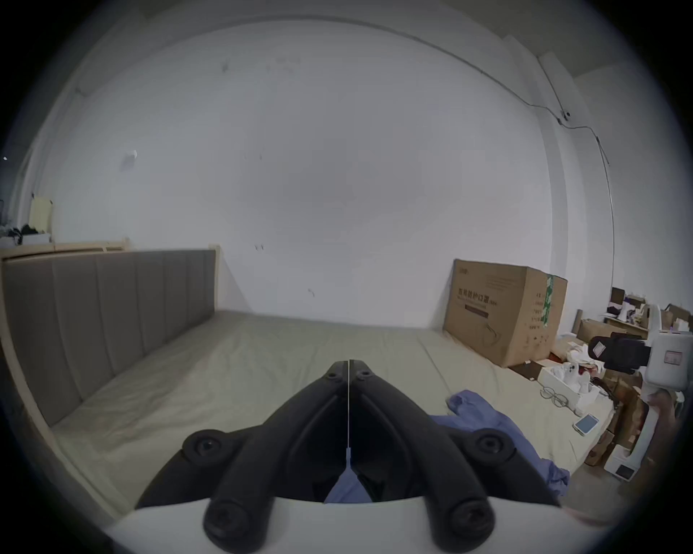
Input: Need the farther of point x=392, y=314 and point x=381, y=403 from the camera.
(A) point x=392, y=314
(B) point x=381, y=403
Output: A
Input: Need the farther of point x=267, y=170 and point x=417, y=223 from the camera.
(A) point x=417, y=223
(B) point x=267, y=170
Output: A
Input: Depth reading at point x=448, y=184?
(A) 2.3 ft
(B) 3.9 ft
Output: B
Input: Any idea how far point x=381, y=403 is from point x=417, y=223?
(A) 4.2 ft
(B) 13.4 ft
(C) 23.8 ft
(D) 7.5 ft
Output: A
Input: Need depth of point x=411, y=269 from the camera.
(A) 4.1 ft
(B) 1.9 ft
Output: A
